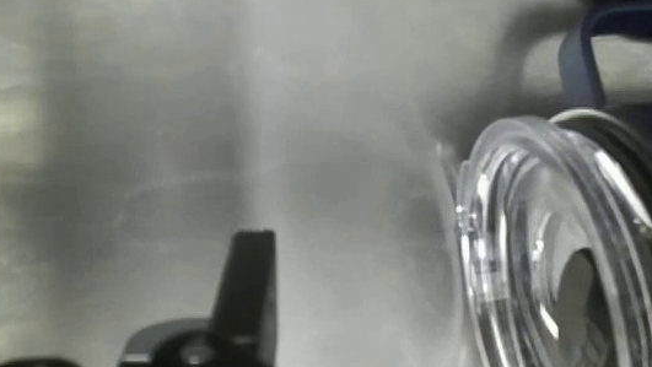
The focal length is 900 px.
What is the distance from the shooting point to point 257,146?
22.4 centimetres

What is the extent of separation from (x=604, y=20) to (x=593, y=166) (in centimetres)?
6.0

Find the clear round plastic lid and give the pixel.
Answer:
(556, 287)

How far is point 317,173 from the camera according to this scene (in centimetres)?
22.8

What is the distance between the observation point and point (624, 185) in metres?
0.167

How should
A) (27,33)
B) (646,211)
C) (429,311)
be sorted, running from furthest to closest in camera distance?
(429,311) > (27,33) > (646,211)

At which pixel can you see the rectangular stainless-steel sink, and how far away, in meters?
(312, 16), 0.223 meters

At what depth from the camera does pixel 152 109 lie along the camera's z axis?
0.218 metres

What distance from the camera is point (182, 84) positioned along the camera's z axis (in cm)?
21.9

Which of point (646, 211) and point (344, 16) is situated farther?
point (344, 16)

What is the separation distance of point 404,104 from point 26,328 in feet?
0.351

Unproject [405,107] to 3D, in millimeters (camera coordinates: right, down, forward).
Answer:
(21, -20, 230)

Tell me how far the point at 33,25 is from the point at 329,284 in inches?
3.76

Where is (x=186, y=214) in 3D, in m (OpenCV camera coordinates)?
(-0.034, 0.007, 0.223)

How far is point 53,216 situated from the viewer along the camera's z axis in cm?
21.6

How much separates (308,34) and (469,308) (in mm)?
83

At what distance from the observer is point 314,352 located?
0.234 meters

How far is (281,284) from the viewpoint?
0.755 ft

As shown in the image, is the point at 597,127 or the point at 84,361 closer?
the point at 597,127
